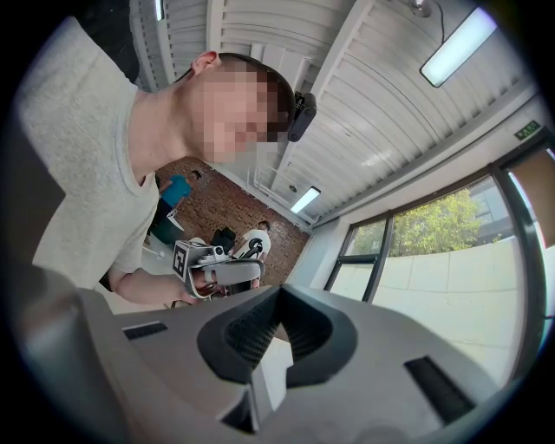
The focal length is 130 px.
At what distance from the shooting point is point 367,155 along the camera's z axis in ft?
5.411

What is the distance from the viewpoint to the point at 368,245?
6.535 ft

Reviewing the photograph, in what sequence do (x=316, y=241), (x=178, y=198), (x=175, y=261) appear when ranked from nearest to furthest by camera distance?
(x=175, y=261)
(x=178, y=198)
(x=316, y=241)

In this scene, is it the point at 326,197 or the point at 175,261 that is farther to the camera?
the point at 326,197

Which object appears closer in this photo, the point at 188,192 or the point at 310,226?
the point at 188,192

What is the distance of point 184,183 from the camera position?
2.343 m

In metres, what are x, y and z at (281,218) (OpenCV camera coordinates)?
(0.123, -0.077, 4.356)

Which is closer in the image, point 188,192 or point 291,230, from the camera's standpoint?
point 188,192

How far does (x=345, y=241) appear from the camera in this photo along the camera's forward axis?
2.680 meters

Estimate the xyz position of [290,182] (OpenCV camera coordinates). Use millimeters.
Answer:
(343, -1006, 3307)

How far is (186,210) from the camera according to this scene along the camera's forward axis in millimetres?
3841

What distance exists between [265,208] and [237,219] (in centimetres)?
101.5

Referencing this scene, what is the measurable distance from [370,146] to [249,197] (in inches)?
145.84

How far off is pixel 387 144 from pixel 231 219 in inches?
162.44

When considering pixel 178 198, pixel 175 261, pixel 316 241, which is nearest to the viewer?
pixel 175 261

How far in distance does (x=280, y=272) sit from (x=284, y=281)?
0.300m

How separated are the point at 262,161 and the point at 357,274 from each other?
10.565ft

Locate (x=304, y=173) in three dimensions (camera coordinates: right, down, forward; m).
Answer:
(0.599, -1.069, 2.766)

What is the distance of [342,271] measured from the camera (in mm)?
2252

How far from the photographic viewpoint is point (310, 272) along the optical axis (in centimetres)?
264.6

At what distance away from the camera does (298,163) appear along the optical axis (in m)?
2.620

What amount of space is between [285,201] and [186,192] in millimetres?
2657

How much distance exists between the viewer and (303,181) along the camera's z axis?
119.05 inches
